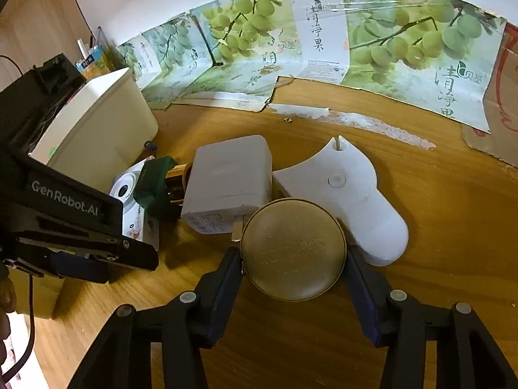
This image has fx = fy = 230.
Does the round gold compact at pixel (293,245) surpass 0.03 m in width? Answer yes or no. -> Yes
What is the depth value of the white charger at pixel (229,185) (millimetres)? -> 130 mm from the camera.
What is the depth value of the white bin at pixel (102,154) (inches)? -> About 6.6 in.
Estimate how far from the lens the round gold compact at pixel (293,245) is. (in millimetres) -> 106 mm, roughly.
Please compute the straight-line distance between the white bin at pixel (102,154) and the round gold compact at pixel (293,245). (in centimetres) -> It's about 20.7 cm.
